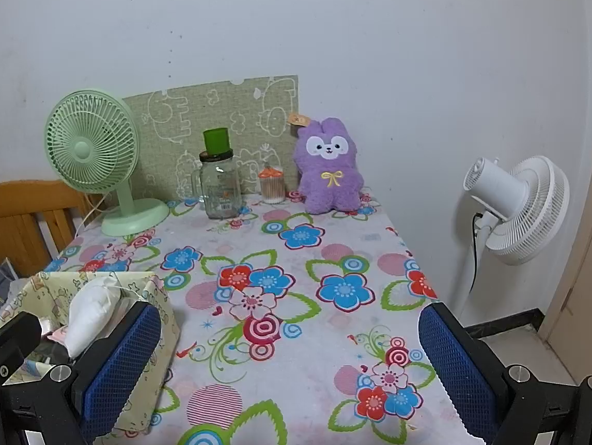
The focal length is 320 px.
the plush at (329, 166) width = 127 millimeters.
the plush at (329, 166) camera range = 650 millimeters.
